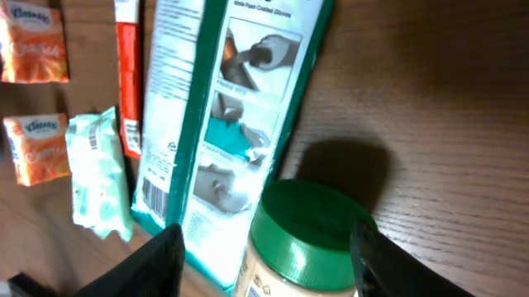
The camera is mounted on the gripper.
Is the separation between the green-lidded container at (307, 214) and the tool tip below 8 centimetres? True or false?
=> True.
